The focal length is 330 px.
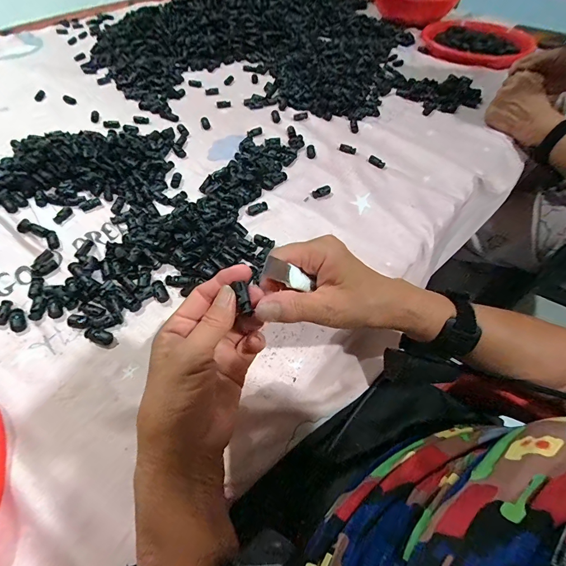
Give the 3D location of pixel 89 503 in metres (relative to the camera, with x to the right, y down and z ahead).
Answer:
(-0.151, 0.172, 0.258)

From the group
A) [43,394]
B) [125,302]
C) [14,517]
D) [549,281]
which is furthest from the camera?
[549,281]

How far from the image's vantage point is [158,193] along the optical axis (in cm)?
47.4

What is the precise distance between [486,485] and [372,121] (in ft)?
1.87

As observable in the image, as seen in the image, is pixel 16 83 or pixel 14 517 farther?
pixel 16 83

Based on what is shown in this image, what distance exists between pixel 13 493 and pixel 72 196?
0.37 metres

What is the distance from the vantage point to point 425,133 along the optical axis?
0.59 meters

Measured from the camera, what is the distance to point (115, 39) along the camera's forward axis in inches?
29.23

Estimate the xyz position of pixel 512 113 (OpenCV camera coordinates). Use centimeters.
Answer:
(38.3, -28.2, 55.2)

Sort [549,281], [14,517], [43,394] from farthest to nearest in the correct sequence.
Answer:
[549,281]
[43,394]
[14,517]

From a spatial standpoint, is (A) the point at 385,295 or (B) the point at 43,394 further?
(B) the point at 43,394

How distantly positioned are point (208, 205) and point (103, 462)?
309 mm

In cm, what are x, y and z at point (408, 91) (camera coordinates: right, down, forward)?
(24.4, -37.2, 64.3)

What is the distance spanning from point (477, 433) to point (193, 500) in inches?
9.49

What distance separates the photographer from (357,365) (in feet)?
1.18

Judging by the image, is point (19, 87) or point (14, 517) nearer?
point (14, 517)

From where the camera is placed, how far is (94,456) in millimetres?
281

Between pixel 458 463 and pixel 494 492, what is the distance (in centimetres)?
6.2

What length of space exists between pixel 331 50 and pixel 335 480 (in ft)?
2.46

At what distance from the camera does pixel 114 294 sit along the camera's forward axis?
368 mm

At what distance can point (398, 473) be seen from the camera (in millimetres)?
263

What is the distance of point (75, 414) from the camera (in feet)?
0.99

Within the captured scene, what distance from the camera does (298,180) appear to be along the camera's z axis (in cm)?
49.9
